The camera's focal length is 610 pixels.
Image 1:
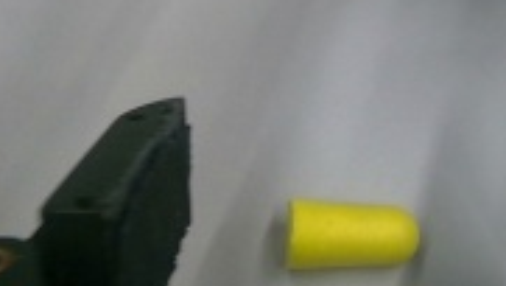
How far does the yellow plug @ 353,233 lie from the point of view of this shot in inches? 4.2 inches.
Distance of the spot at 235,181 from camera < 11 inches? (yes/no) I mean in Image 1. Yes.
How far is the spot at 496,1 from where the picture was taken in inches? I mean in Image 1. 5.7 inches.
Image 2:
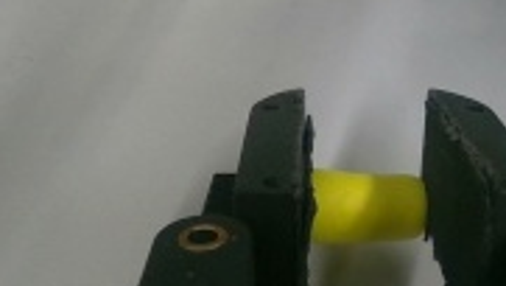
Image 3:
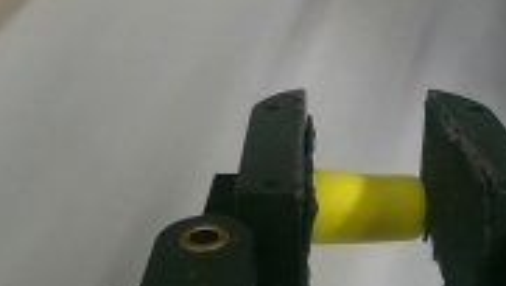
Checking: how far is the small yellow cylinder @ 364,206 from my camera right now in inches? 3.4 inches.
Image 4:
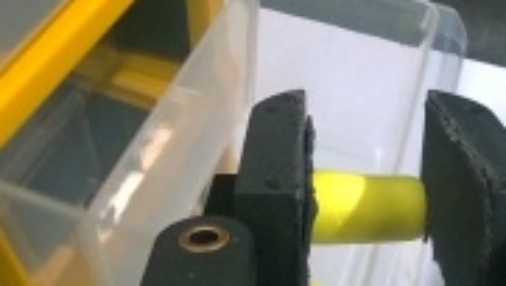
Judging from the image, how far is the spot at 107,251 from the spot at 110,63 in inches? 5.5 inches.
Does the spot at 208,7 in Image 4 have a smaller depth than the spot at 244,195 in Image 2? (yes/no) No.
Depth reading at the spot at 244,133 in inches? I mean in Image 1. 5.1 inches.
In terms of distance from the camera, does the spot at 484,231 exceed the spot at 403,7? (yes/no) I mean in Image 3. No.
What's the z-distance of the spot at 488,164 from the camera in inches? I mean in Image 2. 2.9 inches.
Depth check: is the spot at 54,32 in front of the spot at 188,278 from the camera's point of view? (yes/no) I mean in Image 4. No.
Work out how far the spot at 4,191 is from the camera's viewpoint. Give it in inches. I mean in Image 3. 7.4 inches.
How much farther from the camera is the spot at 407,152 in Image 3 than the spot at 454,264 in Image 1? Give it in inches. 3.3 inches.
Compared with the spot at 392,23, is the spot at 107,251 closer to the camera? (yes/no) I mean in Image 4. Yes.
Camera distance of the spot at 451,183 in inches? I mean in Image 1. 4.8 inches.
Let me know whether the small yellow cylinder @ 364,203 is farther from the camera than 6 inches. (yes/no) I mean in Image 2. No.
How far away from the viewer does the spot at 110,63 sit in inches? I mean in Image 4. 11.1 inches.
